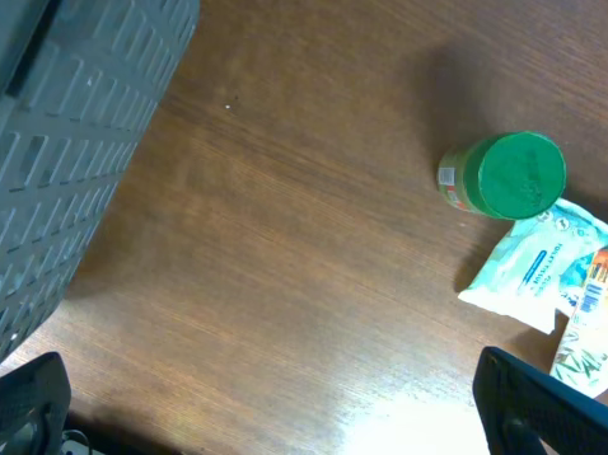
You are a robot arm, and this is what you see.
### State the gripper-frame displacement from the fingertips to the grey basket at (19, 163). (Unit: cm) Return JSON. Positive means left and up and forward.
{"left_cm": 10.4, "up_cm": 2.2, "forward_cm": 9.1}

